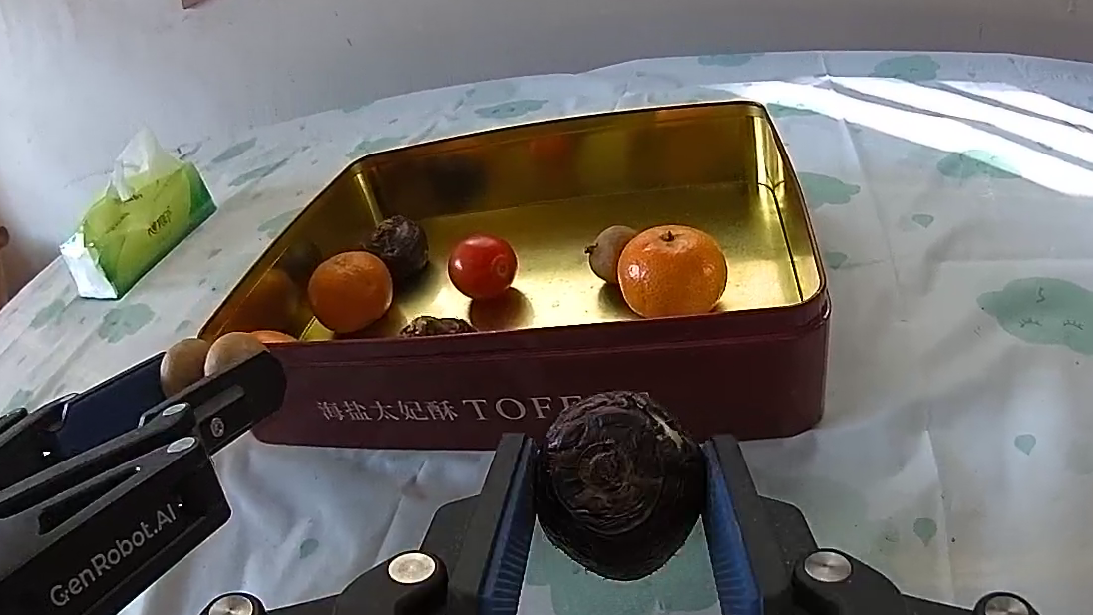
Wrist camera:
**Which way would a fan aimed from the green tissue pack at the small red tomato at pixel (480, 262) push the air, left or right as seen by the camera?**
right

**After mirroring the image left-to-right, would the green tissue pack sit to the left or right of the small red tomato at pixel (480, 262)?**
right

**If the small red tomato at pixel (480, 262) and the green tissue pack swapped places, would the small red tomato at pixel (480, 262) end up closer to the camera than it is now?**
no

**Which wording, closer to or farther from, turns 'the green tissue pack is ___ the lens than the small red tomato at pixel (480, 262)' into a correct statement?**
farther from

